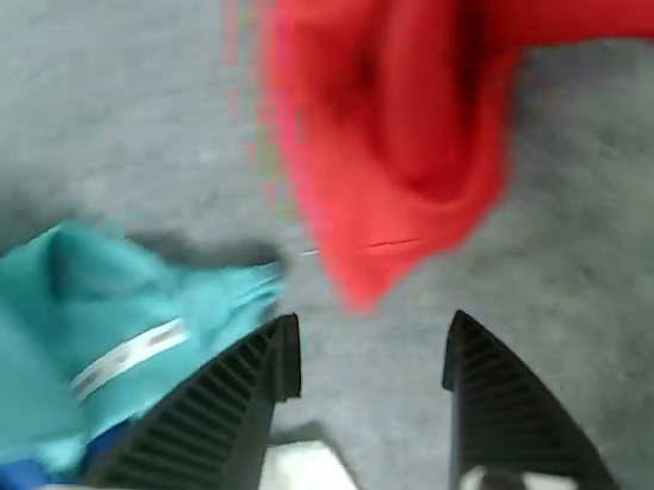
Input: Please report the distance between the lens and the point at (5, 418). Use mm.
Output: I'd estimate 171mm.
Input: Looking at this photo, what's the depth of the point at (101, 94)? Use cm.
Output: 23cm from the camera.
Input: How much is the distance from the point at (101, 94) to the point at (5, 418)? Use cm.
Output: My estimate is 13cm.
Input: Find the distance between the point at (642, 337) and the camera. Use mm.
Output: Roughly 216mm.
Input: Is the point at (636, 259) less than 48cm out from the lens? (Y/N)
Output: Y.
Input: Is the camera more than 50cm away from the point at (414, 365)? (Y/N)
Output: N.
